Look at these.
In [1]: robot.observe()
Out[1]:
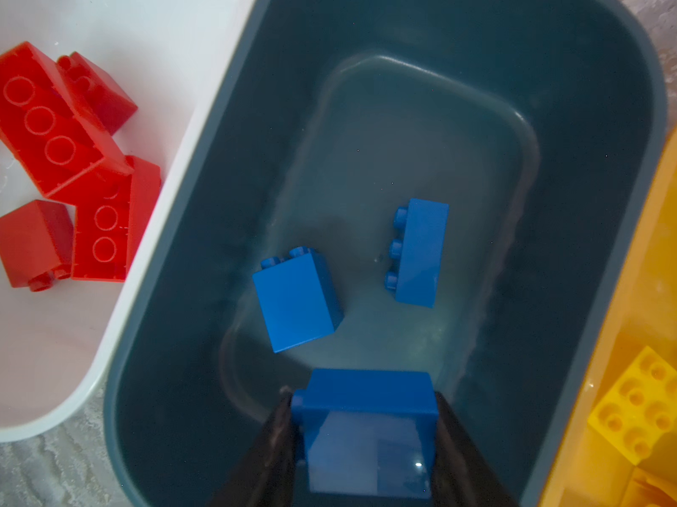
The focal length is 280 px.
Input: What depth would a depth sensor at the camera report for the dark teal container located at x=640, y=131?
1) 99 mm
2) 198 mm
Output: 1
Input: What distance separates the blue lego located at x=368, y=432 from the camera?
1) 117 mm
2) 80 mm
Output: 2
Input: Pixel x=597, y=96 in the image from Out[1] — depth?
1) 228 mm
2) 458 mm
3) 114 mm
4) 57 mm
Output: 3
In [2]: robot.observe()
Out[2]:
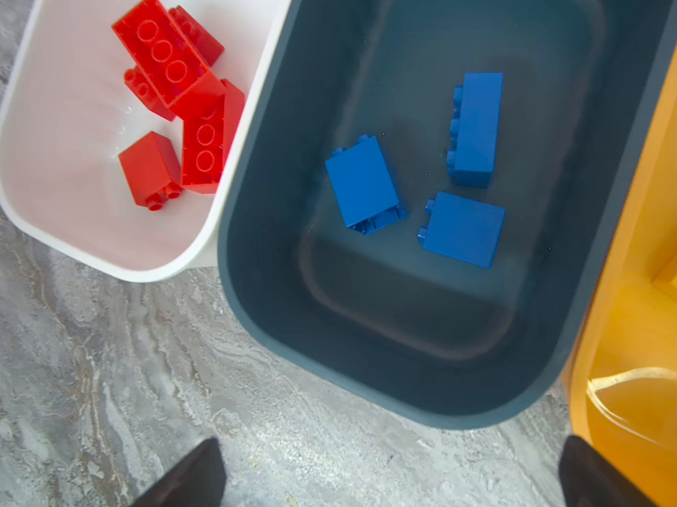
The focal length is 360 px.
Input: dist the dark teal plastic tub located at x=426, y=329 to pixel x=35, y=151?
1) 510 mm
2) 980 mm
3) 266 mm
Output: 3
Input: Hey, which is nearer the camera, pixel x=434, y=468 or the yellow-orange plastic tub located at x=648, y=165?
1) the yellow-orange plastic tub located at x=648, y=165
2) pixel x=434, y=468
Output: 1
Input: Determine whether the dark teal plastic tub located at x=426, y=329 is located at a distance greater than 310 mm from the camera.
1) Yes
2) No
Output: 2
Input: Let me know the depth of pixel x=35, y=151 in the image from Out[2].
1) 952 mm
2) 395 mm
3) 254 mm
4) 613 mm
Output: 3
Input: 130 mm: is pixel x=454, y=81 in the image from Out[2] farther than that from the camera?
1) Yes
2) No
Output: 1
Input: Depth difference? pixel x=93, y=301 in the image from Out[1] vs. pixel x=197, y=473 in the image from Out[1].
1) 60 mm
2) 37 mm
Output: 1
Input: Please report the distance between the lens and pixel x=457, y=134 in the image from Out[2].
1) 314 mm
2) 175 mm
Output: 2
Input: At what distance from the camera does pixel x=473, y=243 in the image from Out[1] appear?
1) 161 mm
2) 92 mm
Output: 1
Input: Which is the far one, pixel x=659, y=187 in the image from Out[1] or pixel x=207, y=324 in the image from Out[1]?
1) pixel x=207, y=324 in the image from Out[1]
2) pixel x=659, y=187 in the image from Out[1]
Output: 1
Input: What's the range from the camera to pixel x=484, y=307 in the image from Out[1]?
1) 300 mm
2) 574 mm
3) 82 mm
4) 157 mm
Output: 4
